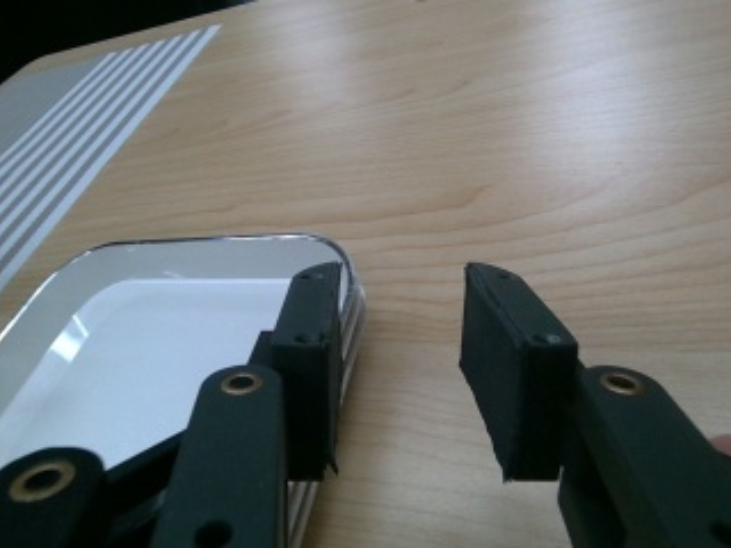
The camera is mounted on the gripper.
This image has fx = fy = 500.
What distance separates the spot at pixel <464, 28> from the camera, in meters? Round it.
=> 0.34 m
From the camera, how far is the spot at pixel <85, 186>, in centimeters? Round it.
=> 34 cm
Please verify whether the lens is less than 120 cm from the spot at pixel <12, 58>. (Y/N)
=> Y
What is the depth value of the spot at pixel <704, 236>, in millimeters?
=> 174 mm
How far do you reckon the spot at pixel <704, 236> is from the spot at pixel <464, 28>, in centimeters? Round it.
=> 23 cm
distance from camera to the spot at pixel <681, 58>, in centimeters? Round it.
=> 25 cm
